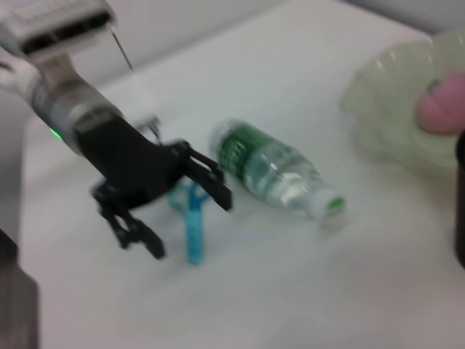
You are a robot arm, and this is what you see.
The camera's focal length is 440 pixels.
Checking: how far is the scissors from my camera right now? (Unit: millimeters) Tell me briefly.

448 millimetres from the camera.

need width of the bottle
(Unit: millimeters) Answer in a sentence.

I'd put it at 61 millimetres.

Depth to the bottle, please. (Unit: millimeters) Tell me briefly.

418 millimetres or so.

